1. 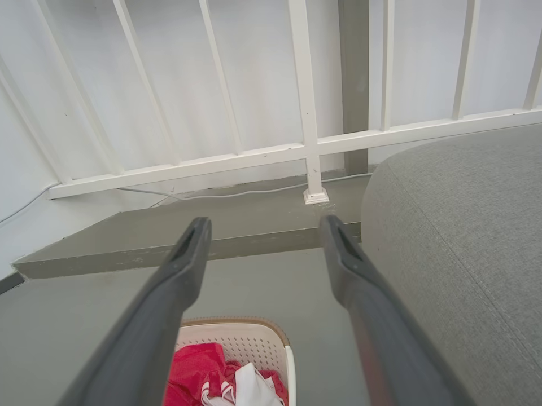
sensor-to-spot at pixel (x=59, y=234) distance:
35.9 in
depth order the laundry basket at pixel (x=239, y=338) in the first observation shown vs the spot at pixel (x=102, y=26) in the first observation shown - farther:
The spot at pixel (x=102, y=26) in the first observation shown
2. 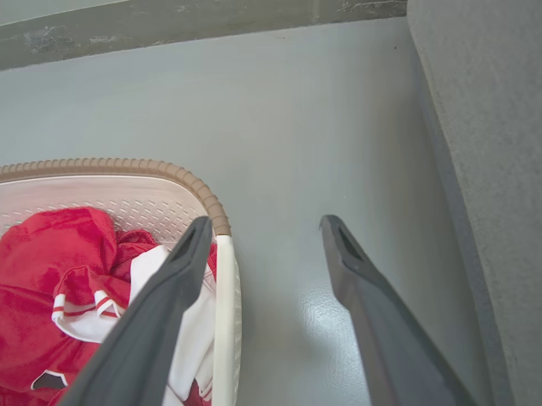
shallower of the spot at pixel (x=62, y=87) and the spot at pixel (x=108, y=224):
The spot at pixel (x=108, y=224)
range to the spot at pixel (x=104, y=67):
17.1 in
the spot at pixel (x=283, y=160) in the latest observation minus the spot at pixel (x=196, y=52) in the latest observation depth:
-3.6 in
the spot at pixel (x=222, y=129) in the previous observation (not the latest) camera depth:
39.3 in
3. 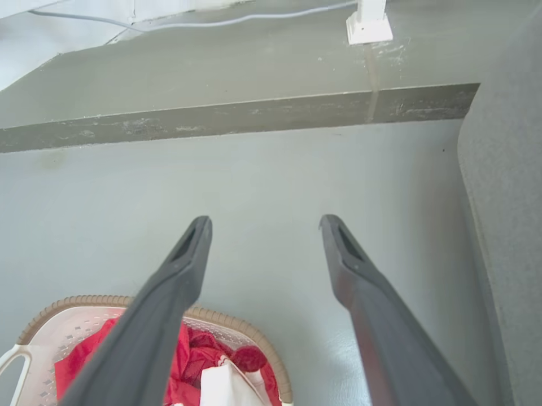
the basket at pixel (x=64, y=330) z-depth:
11.2 in
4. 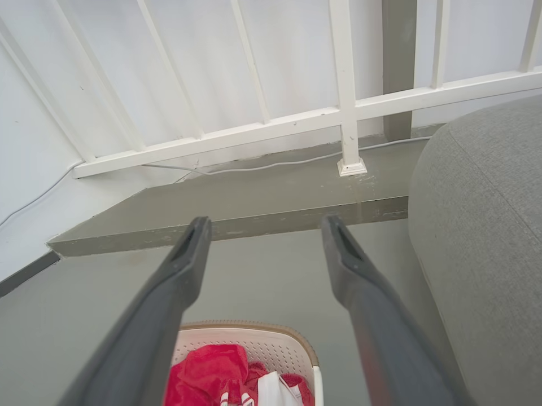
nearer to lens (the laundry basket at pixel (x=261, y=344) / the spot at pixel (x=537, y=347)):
The spot at pixel (x=537, y=347)
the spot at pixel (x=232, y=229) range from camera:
30.2 in
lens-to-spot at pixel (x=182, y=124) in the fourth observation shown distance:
39.1 in
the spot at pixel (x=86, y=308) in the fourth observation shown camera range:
28.1 in
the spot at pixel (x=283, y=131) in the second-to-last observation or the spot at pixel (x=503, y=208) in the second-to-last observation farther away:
The spot at pixel (x=283, y=131) in the second-to-last observation
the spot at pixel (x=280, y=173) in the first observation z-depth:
42.4 in
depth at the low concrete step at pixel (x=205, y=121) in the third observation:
19.7 in
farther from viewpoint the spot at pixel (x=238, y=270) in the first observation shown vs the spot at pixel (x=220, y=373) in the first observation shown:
The spot at pixel (x=238, y=270) in the first observation shown
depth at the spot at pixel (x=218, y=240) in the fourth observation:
31.2 in
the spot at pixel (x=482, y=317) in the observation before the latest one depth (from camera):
12.7 in
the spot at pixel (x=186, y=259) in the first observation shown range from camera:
3.3 in
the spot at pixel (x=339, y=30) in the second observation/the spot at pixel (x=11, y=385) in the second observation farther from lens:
The spot at pixel (x=339, y=30) in the second observation
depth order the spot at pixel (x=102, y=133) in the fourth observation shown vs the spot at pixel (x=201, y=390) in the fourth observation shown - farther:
The spot at pixel (x=102, y=133) in the fourth observation shown
